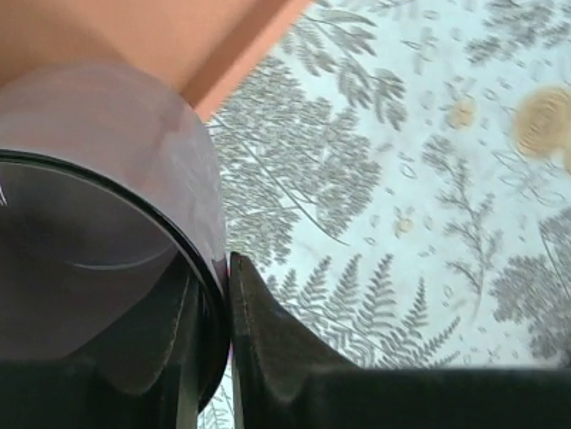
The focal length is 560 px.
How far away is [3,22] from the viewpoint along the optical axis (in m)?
0.204

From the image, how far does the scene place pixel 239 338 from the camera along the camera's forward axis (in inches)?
3.59

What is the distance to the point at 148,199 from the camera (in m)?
0.102

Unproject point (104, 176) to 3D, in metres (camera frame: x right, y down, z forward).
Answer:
(-0.033, -0.007, 0.099)

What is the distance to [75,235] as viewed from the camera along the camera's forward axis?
0.596 feet

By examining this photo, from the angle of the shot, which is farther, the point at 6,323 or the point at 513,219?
the point at 513,219

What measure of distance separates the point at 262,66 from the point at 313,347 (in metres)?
0.197

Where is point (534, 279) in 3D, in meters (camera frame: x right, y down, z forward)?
(0.154, 0.040, 0.366)

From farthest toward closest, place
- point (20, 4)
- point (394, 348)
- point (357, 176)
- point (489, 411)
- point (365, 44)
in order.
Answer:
point (394, 348)
point (357, 176)
point (365, 44)
point (20, 4)
point (489, 411)

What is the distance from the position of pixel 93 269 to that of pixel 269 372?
0.438 ft

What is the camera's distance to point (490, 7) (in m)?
0.282

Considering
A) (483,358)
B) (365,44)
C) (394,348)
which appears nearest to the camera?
(365,44)

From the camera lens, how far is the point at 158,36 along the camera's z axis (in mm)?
223

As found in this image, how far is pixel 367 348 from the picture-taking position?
1.150 feet

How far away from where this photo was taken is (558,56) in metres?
0.304

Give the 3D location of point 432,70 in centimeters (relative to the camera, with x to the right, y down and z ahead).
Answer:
(7.3, -7.2, 28.6)

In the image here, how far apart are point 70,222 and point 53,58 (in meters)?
0.078

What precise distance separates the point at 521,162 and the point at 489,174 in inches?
0.80

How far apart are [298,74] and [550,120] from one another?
0.148 meters

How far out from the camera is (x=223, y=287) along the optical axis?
119 millimetres

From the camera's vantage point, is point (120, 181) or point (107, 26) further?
point (107, 26)

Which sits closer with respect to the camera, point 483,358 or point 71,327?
point 71,327

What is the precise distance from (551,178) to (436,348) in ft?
0.407
